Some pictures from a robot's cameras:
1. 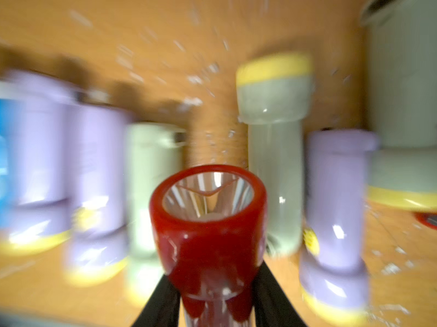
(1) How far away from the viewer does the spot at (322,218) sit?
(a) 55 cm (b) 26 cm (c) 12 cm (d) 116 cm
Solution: c
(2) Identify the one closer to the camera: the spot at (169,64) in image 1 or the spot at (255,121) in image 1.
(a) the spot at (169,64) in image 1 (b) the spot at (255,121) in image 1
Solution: b
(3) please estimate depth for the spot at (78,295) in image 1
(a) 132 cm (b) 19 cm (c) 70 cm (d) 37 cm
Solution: b
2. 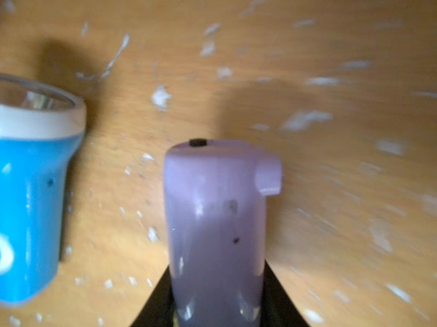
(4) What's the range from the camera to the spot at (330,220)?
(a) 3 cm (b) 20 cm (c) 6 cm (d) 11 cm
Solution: d
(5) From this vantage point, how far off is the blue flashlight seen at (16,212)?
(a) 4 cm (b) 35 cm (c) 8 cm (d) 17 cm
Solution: c
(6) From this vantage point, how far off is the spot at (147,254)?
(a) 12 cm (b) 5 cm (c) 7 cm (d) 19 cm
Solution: a
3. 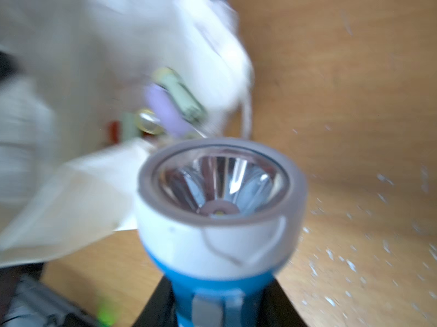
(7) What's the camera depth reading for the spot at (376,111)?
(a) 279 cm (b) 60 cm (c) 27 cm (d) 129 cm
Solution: c
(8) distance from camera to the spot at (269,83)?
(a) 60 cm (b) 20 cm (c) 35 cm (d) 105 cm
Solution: c
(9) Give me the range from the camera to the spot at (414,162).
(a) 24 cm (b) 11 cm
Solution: a
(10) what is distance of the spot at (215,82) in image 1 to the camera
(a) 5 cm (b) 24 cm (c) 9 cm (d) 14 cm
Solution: d
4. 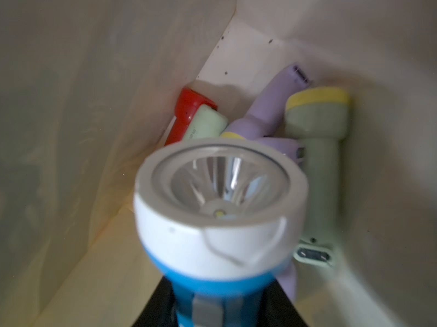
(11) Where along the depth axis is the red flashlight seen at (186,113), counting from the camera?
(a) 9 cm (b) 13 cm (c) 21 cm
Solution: c
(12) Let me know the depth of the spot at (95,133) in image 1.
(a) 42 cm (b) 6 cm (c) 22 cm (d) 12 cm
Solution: d
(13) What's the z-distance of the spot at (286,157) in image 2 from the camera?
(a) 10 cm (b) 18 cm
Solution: a
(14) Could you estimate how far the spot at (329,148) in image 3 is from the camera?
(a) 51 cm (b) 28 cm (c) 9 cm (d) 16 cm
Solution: b
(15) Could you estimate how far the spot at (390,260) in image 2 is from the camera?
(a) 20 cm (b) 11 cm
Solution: b
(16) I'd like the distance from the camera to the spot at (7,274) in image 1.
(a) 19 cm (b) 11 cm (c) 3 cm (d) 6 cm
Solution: a
